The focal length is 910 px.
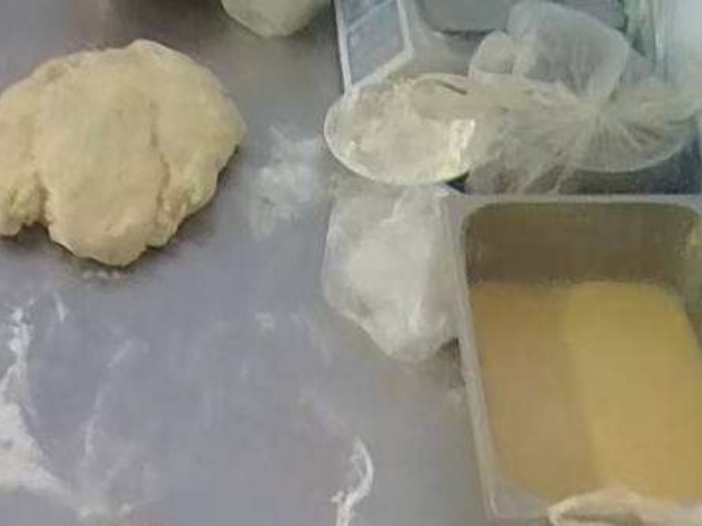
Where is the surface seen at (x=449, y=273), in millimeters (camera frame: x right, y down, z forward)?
(87, 9, 809)

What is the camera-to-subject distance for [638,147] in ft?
2.84

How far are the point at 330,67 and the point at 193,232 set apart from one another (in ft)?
1.21

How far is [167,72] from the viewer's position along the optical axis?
1.05 m

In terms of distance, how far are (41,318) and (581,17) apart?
0.62m

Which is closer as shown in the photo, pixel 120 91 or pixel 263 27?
pixel 120 91

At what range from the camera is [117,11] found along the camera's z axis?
1327mm

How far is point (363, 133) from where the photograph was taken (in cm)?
104.6

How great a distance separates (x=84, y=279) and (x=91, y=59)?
0.914 ft

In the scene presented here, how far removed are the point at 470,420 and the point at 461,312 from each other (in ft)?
0.32

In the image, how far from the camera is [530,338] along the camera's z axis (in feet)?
2.68

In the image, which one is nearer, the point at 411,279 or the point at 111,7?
the point at 411,279

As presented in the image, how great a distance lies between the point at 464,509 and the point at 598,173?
0.35 meters

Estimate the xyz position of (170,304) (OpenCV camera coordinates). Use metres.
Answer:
(-0.176, 0.040, 0.904)

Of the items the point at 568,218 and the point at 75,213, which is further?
the point at 75,213

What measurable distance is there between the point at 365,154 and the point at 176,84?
230mm

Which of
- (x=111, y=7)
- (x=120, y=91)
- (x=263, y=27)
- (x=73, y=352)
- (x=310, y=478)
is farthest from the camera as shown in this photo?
(x=111, y=7)

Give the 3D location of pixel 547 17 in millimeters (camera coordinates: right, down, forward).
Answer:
(213, -266, 984)

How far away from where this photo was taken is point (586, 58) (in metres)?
1.01

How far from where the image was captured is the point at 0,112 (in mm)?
995

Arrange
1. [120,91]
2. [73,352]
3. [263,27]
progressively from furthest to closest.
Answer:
[263,27] → [120,91] → [73,352]

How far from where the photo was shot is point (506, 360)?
82.4 cm

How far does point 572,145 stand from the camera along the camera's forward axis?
2.761ft
